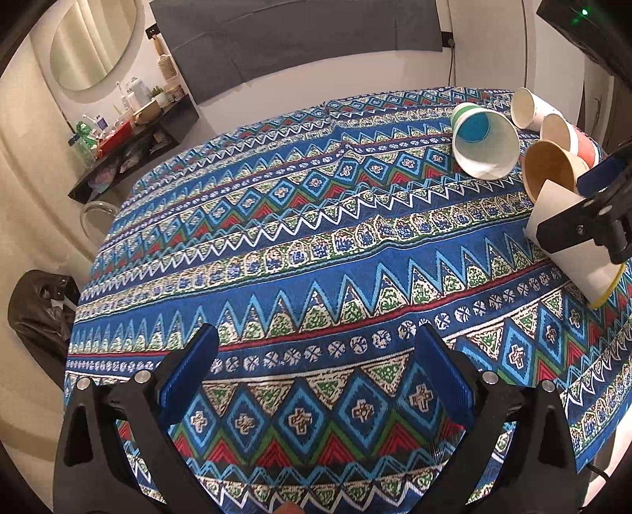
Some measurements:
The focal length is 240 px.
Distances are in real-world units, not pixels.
Work out how far point (279, 400) is from point (205, 290). My estimate is 11.5 cm.
Can you tell how far point (229, 295) is from the camera? Close to 18.8 cm.
Please give distance of point (274, 104) from point (445, 257). Around 103.5 cm.
